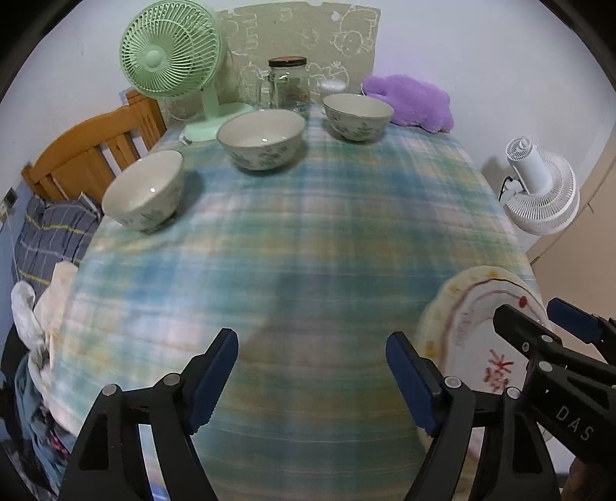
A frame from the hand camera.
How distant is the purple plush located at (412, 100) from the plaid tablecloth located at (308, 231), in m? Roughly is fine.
About 0.41 m.
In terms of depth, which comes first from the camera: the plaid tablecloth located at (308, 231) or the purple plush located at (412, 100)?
The plaid tablecloth.
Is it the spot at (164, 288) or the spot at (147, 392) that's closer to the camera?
The spot at (147, 392).
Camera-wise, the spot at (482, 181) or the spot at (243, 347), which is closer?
The spot at (243, 347).
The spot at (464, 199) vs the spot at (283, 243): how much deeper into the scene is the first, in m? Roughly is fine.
About 0.05 m.
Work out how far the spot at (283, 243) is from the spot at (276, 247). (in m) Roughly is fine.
About 0.01 m.
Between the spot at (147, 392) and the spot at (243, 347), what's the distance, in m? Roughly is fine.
About 0.14 m.
